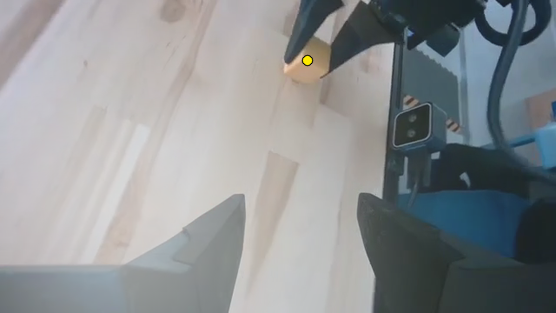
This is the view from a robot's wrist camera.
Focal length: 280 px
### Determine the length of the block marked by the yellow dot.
0.046 m

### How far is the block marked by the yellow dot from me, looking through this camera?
0.244 m

